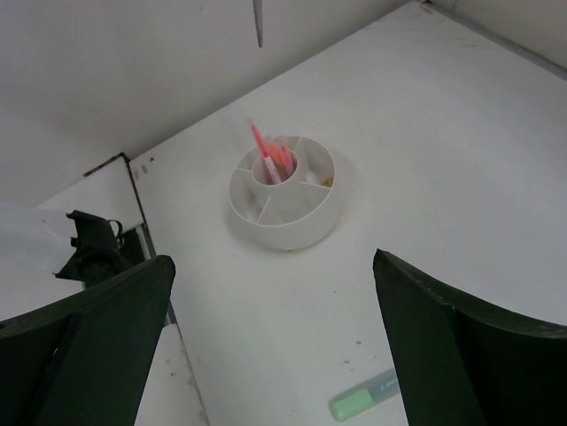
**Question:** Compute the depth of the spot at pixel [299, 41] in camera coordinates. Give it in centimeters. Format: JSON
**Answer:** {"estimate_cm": 73.1}

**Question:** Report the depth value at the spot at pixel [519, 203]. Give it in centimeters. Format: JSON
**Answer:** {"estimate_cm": 46.0}

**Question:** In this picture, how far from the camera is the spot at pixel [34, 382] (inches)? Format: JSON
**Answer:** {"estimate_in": 2.7}

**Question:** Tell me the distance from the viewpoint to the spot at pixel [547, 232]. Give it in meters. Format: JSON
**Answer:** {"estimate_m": 0.432}

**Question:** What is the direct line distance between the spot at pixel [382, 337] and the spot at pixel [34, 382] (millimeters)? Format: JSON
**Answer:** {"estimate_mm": 405}

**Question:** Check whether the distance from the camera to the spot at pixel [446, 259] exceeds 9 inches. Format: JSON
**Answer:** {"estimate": true}

